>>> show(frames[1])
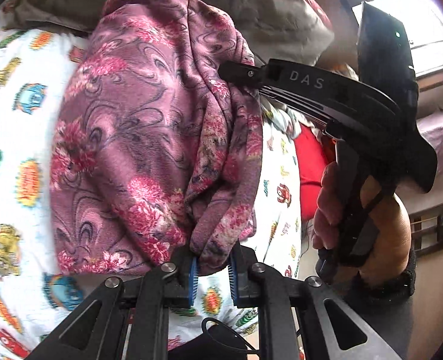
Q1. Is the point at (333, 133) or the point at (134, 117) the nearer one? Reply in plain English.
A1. The point at (333, 133).

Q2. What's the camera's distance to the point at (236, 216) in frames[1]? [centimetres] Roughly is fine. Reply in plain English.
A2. Roughly 10 centimetres from the viewpoint.

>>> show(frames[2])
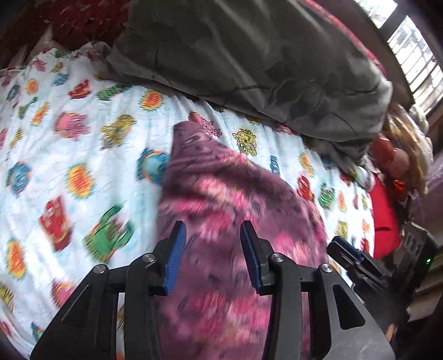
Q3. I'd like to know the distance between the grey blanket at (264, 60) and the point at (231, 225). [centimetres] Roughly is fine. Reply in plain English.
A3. approx 22 centimetres

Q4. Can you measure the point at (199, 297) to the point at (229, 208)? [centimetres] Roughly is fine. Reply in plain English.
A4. Around 8 centimetres.

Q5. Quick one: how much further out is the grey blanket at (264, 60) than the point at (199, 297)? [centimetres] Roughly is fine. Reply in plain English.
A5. Depth difference is 8 centimetres.

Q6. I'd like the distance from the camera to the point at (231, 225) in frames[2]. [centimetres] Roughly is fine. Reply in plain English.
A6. Looks like 13 centimetres.

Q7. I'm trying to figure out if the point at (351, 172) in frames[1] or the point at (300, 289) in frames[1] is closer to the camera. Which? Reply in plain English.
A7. Pretty sure it's the point at (300, 289) in frames[1].

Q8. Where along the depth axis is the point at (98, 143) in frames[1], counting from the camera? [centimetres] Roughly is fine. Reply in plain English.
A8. 10 centimetres.

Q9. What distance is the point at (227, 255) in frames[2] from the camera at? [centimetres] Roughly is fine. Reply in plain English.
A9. Somewhere near 12 centimetres.

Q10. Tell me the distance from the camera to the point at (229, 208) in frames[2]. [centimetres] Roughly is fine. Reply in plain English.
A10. Its depth is about 14 centimetres.

